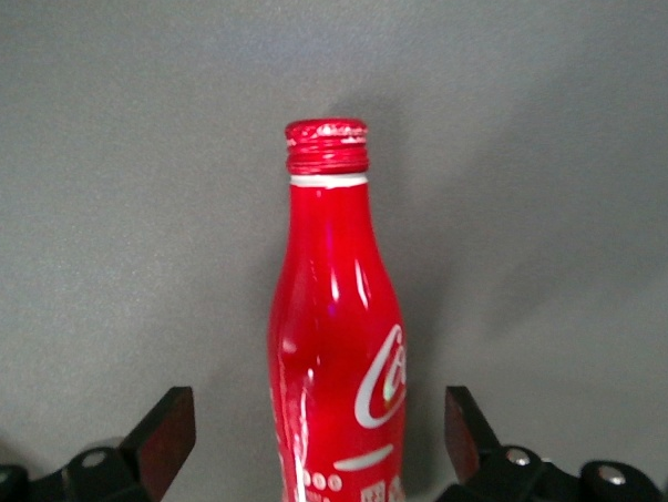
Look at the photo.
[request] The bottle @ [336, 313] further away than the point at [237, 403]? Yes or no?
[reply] No
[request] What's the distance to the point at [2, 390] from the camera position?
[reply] About 18.8 cm
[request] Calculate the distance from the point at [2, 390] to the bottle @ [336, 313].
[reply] About 16.3 cm
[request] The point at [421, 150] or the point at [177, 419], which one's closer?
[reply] The point at [177, 419]
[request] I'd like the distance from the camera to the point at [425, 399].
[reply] About 19.0 cm
